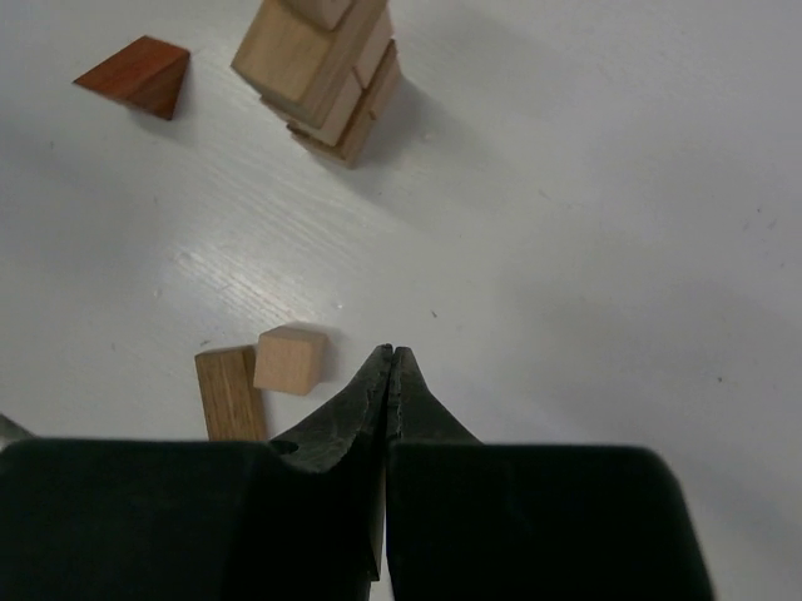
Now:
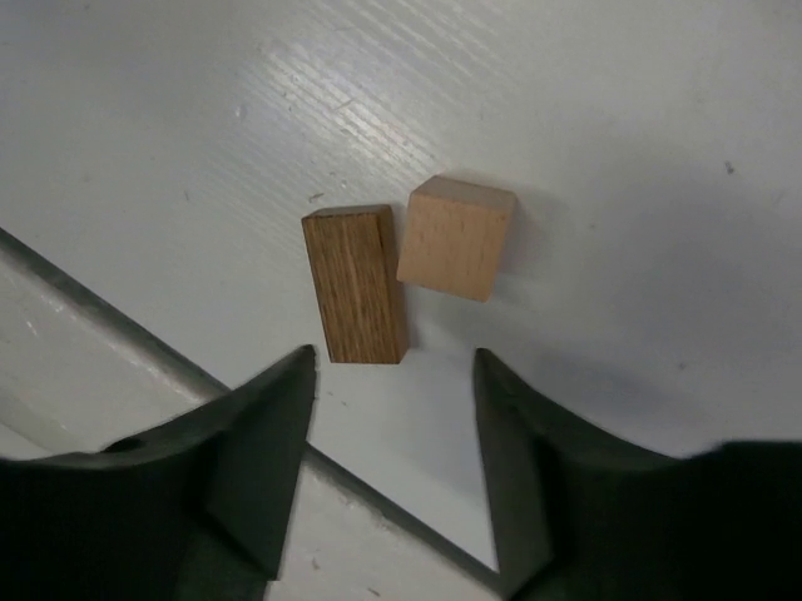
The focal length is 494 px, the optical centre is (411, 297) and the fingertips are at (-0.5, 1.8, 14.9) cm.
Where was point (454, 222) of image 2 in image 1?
[284, 350]
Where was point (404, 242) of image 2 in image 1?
[256, 364]
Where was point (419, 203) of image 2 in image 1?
[264, 340]
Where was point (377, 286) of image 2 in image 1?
[244, 396]
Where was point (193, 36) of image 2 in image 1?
[130, 251]
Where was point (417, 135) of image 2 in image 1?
[269, 304]
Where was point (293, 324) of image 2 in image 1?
[184, 427]
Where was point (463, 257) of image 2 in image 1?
[291, 371]
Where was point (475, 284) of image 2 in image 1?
[298, 386]
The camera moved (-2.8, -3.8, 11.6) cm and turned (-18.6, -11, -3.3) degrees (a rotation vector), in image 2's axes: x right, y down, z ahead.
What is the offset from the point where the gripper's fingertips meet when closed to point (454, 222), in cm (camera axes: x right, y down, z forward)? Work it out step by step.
In image 1: (284, 350)
Lens distortion: small
With the camera's turn undone = (284, 350) rotated by (18.6, 11, 3.3) degrees = (383, 183)
Parallax in x = 383 - 454 = -71 px
Pixels from centre = 383 - 411 = -28 px
Depth = (focal length * move right - pixels from centre * move ahead) / parallax = (494 * (-2.8) - (-28) * 11.6) / (-71) = (-1383.2 - (-324.8)) / (-71) = -1058.4 / (-71) = 14.9 cm
Right of the camera = (x - centre x) * depth / focal length = (454 - 411) * 14.9 / 494 = 1.3 cm
Down from the camera = (y - centre y) * depth / focal length = (222 - 297) * 14.9 / 494 = -2.3 cm
From the fingertips = (right, down, depth) - fingertips = (1.3, -2.3, 14.9) - (-0.5, 1.8, 14.9) = (1.8, -4.1, 0.0) cm
Between the fingers? no
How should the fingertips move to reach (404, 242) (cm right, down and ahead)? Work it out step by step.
In image 1: (256, 364)
Lens distortion: small
With the camera's turn undone = (256, 364) rotated by (18.6, 11, 3.3) degrees = (356, 196)
Parallax in x = 356 - 404 = -48 px
Pixels from centre = 356 - 411 = -55 px
Depth = (focal length * move right - pixels from centre * move ahead) / parallax = (494 * (-2.8) - (-55) * 11.6) / (-48) = (-1383.2 - (-638)) / (-48) = -745.2 / (-48) = 15.5 cm
Right of the camera = (x - centre x) * depth / focal length = (404 - 411) * 15.5 / 494 = -0.2 cm
Down from the camera = (y - centre y) * depth / focal length = (242 - 297) * 15.5 / 494 = -1.7 cm
From the fingertips = (right, down, depth) - fingertips = (-0.2, -1.7, 15.5) - (-0.5, 1.8, 14.9) = (0.3, -3.5, 0.6) cm
Between the fingers? no
